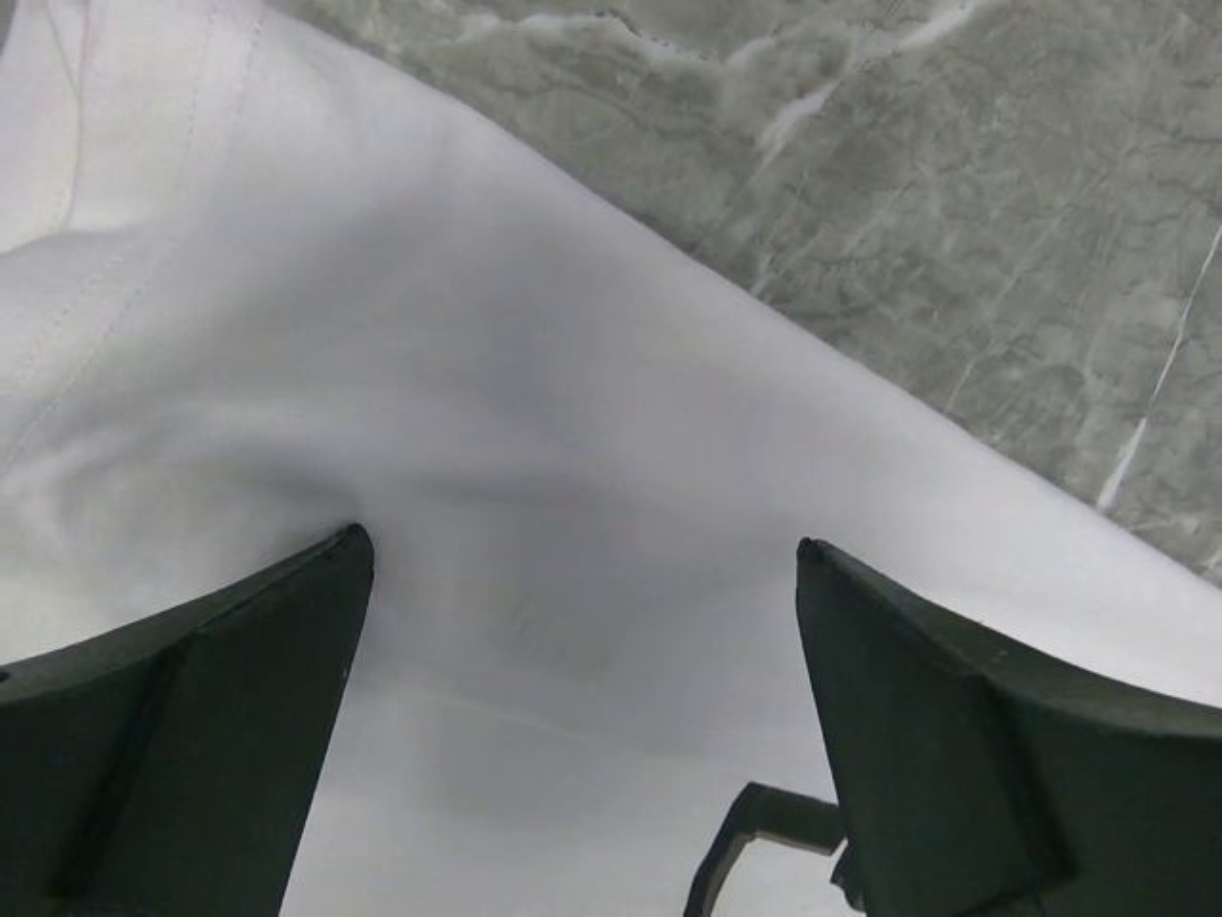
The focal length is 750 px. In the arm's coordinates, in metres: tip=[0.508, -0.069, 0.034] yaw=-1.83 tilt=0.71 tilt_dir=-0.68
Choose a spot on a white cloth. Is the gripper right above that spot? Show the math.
White cloth: pixel (308, 304)
Where the gripper would land: (559, 528)
Gap right in the image ≈ -0.047 m
Gap up in the image ≈ 0.049 m
Image right, in the arm's axes = (cos(yaw), sin(yaw)) = (cos(-1.83), sin(-1.83)) = (-0.256, -0.967)
Image up, in the arm's axes = (-sin(yaw), cos(yaw)) = (0.967, -0.256)
Move = gap right · image right + gap up · image up = -0.047 · (-0.256, -0.967) + 0.049 · (0.967, -0.256) = (0.059, 0.033) m
Target = tip + move = (0.508, -0.069) + (0.059, 0.033) = (0.567, -0.036) m
Distance to move = √(0.059² + 0.033²) = 0.068 m
Lined up (within 0.02 m)? 0.068 ≥ 0.02, so no
